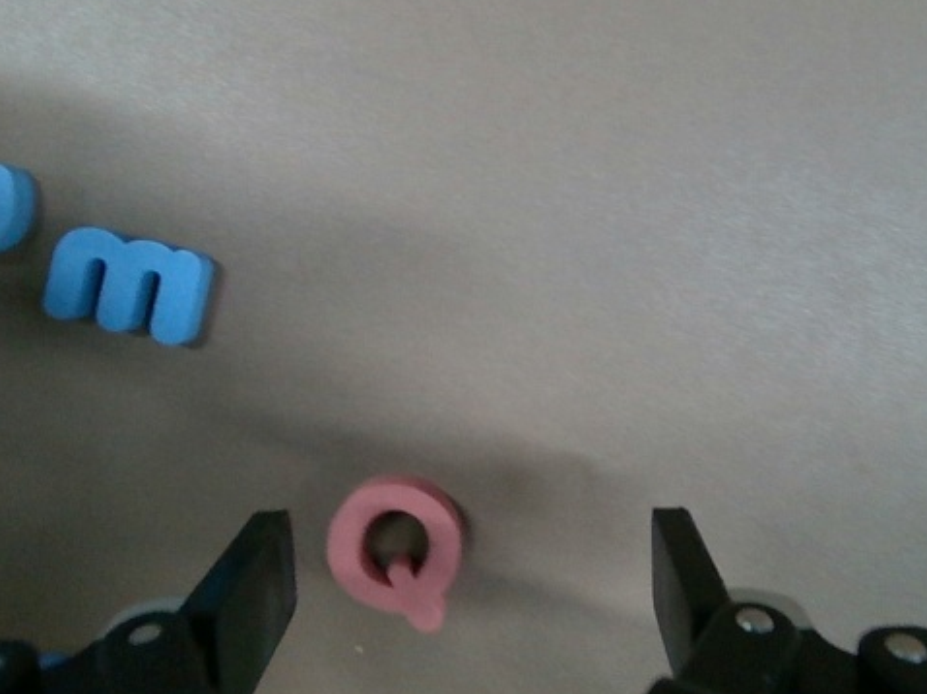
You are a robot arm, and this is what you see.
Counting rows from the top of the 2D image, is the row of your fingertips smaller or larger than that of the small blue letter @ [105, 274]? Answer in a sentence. The row number is larger for the fingertips.
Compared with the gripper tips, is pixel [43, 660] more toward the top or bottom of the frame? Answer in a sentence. Pixel [43, 660] is nearer the bottom of the frame than the gripper tips.
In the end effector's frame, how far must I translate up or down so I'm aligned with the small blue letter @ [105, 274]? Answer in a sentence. The TCP, moving up or down in the end effector's frame to center on the small blue letter @ [105, 274], needs to go 52 millimeters up.
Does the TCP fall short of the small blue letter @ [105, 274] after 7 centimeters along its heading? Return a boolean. False
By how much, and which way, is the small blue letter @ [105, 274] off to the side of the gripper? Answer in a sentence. Seen from the wrist camera, the small blue letter @ [105, 274] is offset from the fingertips by 95 millimeters left.
